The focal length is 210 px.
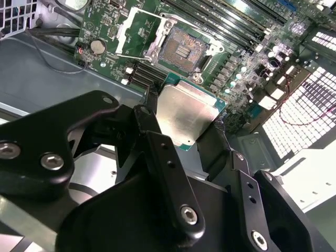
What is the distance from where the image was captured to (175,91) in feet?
0.454

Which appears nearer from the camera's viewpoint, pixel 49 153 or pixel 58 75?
pixel 49 153

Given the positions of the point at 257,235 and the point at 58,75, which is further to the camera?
the point at 58,75

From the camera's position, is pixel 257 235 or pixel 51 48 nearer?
pixel 257 235

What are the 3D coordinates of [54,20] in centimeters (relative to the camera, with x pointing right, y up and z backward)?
(-16.4, 15.2, -29.9)

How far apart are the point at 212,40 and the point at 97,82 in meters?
0.178

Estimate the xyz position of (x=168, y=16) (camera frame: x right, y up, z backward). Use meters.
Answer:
(0.002, 0.145, -0.274)

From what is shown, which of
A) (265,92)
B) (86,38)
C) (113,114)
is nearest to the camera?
(113,114)

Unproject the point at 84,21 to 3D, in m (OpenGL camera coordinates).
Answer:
(-0.115, 0.143, -0.284)

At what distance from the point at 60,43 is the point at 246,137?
0.324 m

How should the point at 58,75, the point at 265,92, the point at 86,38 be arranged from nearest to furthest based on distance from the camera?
1. the point at 58,75
2. the point at 86,38
3. the point at 265,92

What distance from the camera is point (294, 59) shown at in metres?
0.301

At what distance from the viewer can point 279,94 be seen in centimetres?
30.8

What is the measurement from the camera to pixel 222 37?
28.9cm

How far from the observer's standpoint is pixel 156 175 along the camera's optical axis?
75 mm

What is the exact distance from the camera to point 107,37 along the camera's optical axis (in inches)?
11.63

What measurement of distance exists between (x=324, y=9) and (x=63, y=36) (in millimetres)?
338

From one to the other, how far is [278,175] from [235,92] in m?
0.145

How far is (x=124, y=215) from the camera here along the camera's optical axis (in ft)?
0.209

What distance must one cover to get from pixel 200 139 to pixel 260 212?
0.080m

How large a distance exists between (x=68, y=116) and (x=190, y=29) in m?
0.248

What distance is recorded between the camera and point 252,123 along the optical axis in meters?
0.349

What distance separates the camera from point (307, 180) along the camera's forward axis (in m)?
0.460
